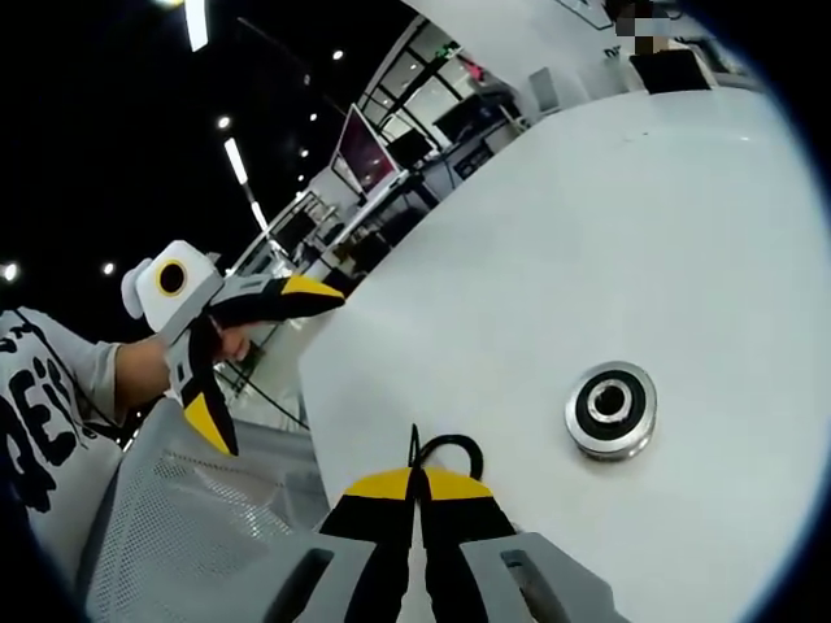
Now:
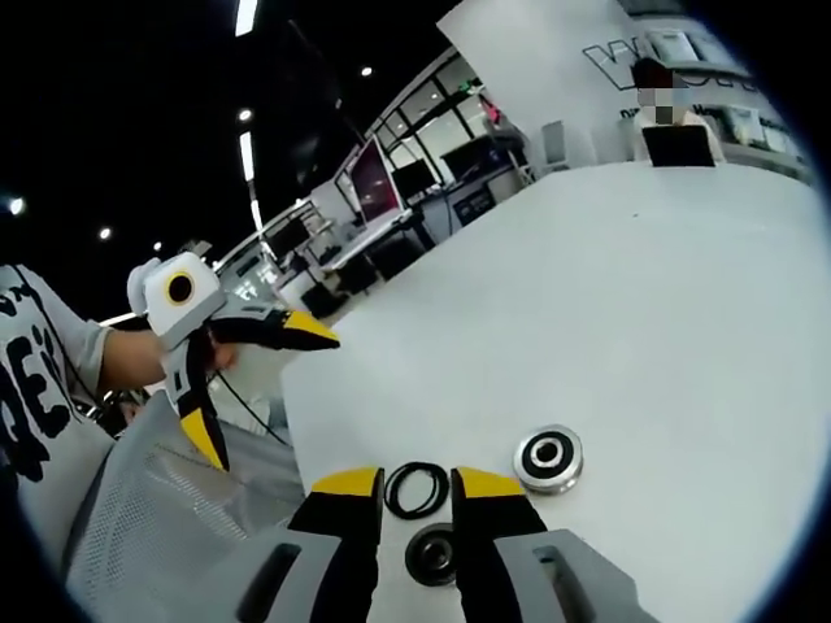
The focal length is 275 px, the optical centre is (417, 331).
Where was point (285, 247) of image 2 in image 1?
[294, 241]
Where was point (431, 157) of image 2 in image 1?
[423, 126]
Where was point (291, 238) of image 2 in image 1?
[299, 232]
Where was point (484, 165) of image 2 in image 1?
[478, 123]
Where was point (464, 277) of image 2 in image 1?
[474, 224]
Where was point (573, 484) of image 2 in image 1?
[645, 445]
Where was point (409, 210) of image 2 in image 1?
[406, 171]
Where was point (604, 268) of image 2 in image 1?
[625, 187]
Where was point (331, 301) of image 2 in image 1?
[349, 283]
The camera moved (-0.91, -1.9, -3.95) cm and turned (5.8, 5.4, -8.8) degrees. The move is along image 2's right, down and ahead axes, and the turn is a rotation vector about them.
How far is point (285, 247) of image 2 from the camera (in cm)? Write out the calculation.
In image 1: (294, 241)
Lens distortion: too large to triangulate
Depth by eye ≈ 301.7 cm
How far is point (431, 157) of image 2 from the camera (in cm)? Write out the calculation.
In image 1: (423, 126)
Lens distortion: too large to triangulate
Depth by eye ≈ 346.6 cm
